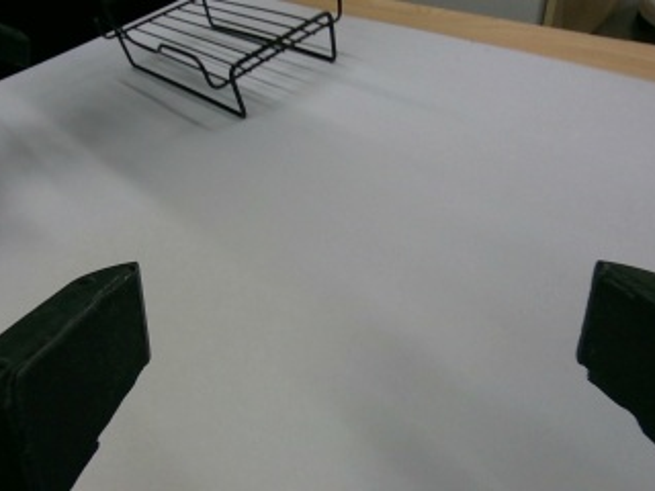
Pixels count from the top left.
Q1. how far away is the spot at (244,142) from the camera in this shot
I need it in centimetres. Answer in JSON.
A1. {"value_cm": 33}

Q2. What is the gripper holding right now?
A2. Nothing

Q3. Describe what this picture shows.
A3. Two dark gripper fingers are spread apart over a plain pale surface, with a black wire rack near the top left and a strip of light wood along the far edge.

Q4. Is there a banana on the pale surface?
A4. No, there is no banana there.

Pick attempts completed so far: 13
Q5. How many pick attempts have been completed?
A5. 13 pick attempts have been completed.

